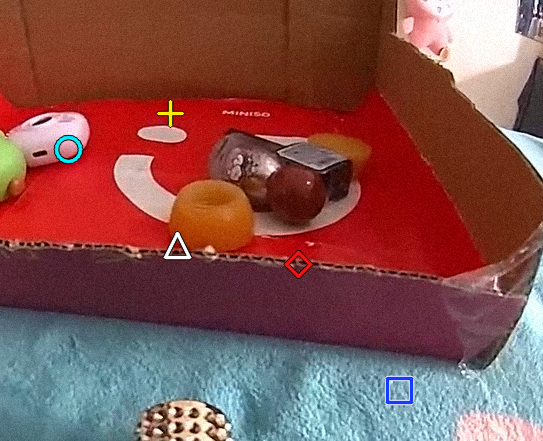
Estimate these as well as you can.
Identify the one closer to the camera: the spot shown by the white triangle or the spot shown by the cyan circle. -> spot shown by the white triangle
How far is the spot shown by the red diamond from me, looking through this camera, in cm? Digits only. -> 12.3
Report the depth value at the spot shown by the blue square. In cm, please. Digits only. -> 14.5
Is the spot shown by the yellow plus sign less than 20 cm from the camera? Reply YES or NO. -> NO.
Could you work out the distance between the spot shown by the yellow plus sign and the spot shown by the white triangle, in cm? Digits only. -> 17.7
